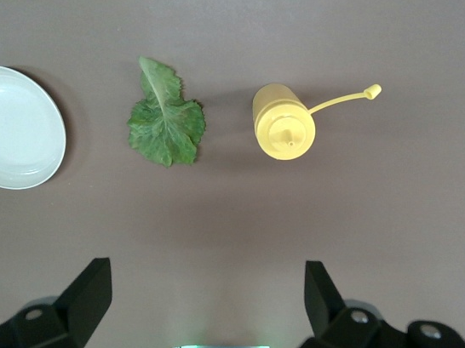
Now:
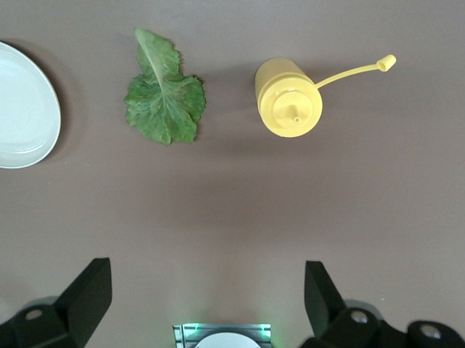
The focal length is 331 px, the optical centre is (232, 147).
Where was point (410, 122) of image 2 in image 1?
[402, 144]
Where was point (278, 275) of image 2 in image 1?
[276, 295]
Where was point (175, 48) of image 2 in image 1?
[177, 75]
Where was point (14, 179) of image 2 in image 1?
[18, 200]
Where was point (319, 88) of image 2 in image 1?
[312, 114]
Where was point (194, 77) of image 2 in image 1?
[194, 101]
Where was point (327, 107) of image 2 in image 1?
[322, 130]
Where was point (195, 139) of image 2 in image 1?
[195, 161]
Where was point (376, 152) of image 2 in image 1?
[370, 173]
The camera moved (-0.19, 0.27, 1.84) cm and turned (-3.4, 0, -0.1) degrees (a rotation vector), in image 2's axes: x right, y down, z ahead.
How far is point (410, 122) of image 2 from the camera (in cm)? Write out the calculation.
Match in image 1: (402, 144)
Lens distortion: small
Without the rotation = (402, 144) rotated by (3.4, 0, 0.1) degrees = (402, 125)
Parallax in x = 402 - 410 = -8 px, too small to triangulate
Depth by eye ~ 48.9 cm
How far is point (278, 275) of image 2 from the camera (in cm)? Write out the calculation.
Match in image 1: (276, 295)
Lens distortion: small
Without the rotation = (276, 295) rotated by (3.4, 0, 0.1) degrees = (275, 272)
Parallax in x = 275 - 278 = -3 px, too small to triangulate
Depth by eye ~ 60.6 cm
